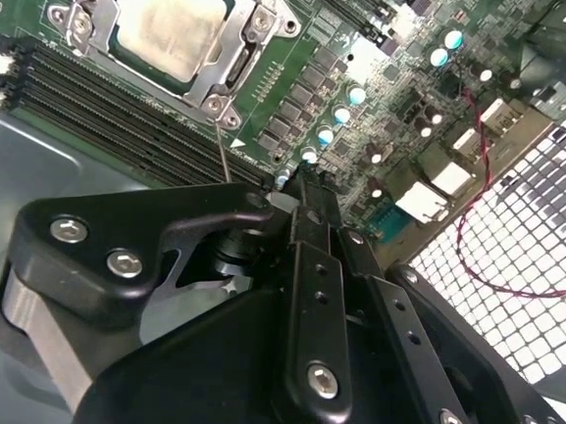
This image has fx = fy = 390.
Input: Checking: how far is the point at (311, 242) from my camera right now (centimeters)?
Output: The z-distance from the camera to the point at (311, 242) is 10.7 centimeters.
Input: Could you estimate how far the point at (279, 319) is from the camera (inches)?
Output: In camera coordinates, the point at (279, 319) has a depth of 3.1 inches.
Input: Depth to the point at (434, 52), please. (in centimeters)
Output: In this image, the depth of the point at (434, 52) is roughly 18.0 centimeters.
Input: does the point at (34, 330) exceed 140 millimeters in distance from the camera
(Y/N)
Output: N
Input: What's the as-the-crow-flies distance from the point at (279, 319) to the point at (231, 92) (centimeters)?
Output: The distance of the point at (279, 319) from the point at (231, 92) is about 14.4 centimeters.
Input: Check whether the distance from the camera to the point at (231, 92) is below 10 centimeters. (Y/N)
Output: N
